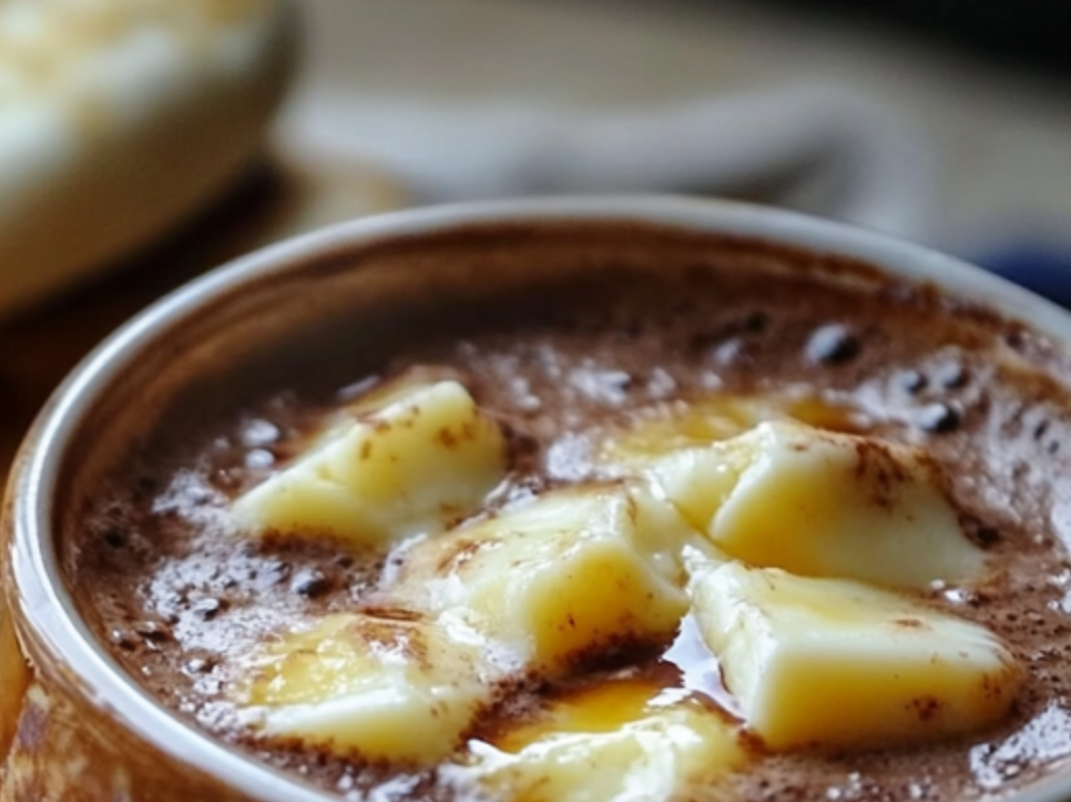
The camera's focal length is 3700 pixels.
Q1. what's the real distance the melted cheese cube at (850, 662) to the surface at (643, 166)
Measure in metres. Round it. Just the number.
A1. 0.22

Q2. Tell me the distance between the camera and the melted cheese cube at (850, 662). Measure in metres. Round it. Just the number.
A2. 0.25

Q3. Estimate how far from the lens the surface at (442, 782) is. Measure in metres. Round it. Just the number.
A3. 0.25

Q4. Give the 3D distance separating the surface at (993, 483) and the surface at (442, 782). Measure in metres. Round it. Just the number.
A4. 0.06

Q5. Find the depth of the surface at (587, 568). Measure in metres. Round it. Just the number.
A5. 0.26

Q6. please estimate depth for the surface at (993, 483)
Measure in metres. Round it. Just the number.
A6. 0.28

